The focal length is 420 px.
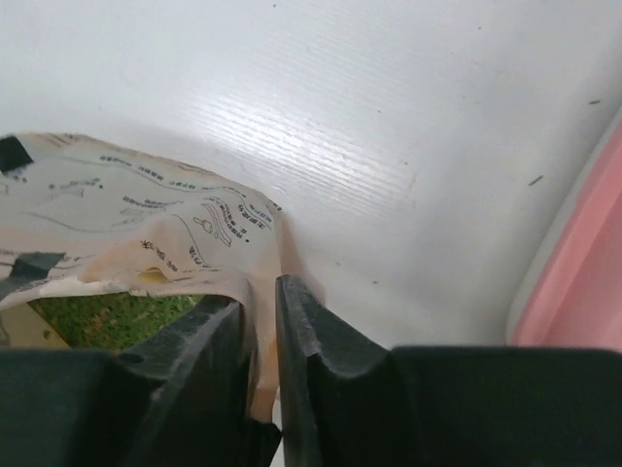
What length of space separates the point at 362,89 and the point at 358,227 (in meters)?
0.100

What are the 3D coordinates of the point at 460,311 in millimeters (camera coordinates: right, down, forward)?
(105, 56, 311)

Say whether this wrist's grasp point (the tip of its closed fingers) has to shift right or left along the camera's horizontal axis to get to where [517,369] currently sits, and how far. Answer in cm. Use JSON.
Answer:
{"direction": "right", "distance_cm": 3.5}

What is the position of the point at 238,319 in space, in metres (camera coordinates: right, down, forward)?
(-0.021, 0.024, 0.117)

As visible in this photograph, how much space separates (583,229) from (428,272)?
0.106 m

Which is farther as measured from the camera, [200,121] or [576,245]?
[200,121]

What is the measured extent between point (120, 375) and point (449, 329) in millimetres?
302

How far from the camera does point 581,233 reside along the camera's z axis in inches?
8.89

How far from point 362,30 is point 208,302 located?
0.264 meters

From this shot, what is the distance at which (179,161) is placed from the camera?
1.038 feet

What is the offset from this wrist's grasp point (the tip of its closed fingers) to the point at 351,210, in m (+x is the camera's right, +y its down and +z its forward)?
(0.047, -0.034, 0.164)

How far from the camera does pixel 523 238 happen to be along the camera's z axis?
30.8cm

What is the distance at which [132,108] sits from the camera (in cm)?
31.7

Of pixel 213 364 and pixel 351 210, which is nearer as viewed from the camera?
pixel 213 364

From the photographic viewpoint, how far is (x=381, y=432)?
4.8 cm

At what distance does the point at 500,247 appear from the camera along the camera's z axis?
308 mm

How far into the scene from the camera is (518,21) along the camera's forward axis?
0.303 metres

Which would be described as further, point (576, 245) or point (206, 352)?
point (576, 245)

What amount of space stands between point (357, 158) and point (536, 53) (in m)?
0.141

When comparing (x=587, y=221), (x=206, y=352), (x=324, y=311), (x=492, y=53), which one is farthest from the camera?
(x=492, y=53)

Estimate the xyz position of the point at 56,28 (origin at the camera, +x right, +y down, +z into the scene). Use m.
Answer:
(-0.207, -0.167, 0.318)

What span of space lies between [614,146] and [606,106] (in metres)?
0.099

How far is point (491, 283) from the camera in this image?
1.016 feet

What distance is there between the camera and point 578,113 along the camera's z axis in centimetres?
30.3

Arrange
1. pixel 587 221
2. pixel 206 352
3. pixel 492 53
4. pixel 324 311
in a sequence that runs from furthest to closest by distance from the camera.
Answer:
pixel 492 53 > pixel 587 221 > pixel 324 311 > pixel 206 352

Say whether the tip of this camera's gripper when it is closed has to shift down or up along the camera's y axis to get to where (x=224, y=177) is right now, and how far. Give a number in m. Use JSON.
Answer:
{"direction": "up", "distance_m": 0.060}

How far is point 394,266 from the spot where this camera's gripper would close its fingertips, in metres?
0.181
